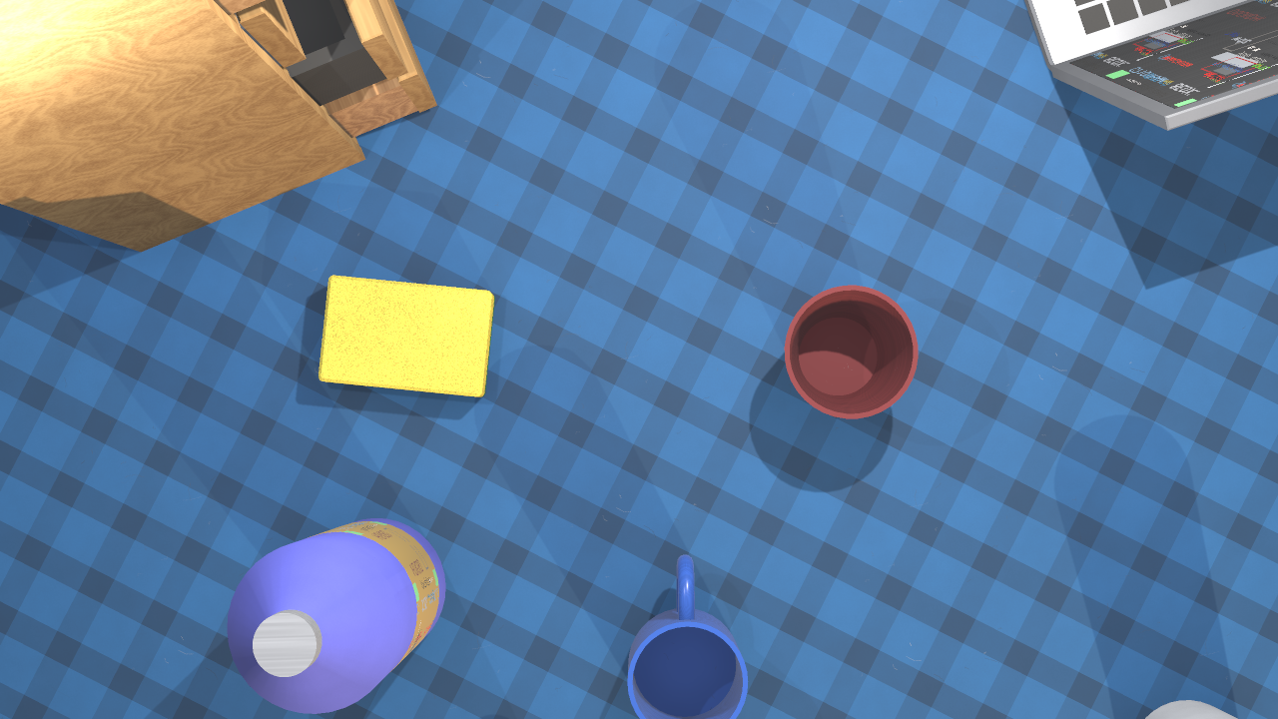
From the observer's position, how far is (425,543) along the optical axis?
118.3cm

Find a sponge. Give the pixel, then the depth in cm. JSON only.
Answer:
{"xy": [406, 336], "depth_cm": 117.5}

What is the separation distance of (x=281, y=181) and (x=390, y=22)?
0.449ft

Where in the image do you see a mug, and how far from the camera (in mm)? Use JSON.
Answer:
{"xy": [686, 662], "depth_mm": 1194}

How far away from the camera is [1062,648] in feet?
3.932

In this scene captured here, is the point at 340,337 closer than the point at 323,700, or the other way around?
the point at 323,700

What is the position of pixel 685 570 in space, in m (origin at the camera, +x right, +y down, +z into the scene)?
(0.028, 0.126, 1.134)

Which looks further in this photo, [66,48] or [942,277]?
[942,277]

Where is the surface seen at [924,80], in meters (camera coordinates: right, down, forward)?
(0.182, -0.178, 1.211)

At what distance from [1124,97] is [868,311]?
201 millimetres

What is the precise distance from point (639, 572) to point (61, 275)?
41.3cm

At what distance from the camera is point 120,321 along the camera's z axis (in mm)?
1206

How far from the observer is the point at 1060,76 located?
1.186 metres

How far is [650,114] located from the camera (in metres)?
1.210

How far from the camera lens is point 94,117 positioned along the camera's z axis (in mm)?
858

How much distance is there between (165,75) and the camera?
2.750 ft

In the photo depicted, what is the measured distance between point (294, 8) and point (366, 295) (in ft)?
0.618

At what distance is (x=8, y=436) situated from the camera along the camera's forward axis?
3.947ft

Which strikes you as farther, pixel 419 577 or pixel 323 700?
pixel 419 577
